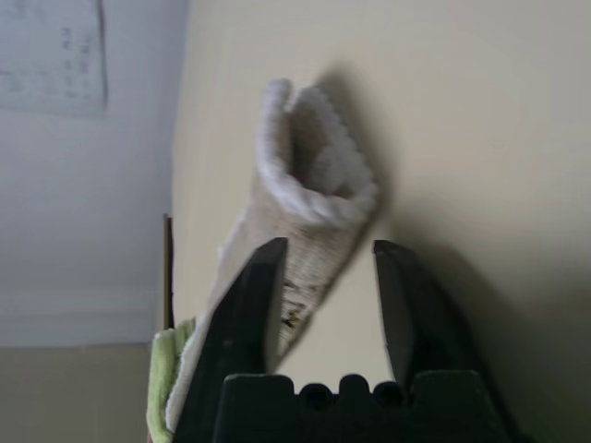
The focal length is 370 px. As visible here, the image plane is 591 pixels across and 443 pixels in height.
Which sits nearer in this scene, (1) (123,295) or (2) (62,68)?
(2) (62,68)

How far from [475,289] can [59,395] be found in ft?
9.62

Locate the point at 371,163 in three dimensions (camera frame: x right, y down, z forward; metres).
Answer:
(0.036, -0.025, 0.159)

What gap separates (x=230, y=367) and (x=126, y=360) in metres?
2.98

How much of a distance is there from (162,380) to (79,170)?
1.50m

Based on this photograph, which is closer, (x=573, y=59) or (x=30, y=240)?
(x=573, y=59)

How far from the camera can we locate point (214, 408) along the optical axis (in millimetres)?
66

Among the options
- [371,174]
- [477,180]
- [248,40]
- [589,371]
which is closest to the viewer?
[589,371]

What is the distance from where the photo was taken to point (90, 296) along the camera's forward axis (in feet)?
8.34

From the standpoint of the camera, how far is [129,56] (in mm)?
1371

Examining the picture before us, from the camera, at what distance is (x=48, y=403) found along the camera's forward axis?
2.28m

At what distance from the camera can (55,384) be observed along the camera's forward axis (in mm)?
2374

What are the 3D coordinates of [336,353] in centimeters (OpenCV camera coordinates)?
(2.3, 6.6, 18.1)

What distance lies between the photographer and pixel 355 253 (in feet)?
0.55

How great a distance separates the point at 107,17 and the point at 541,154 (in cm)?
152.3

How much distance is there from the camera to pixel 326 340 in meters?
0.19

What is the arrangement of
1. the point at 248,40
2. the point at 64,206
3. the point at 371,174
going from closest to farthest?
the point at 371,174
the point at 248,40
the point at 64,206

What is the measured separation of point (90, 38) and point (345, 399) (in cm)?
159.2

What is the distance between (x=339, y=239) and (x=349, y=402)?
0.10m

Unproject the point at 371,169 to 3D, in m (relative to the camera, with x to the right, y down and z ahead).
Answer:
(0.035, -0.023, 0.159)

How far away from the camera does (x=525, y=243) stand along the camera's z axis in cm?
9.4

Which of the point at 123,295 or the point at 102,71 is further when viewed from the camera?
the point at 123,295

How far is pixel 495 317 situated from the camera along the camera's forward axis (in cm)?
10.1
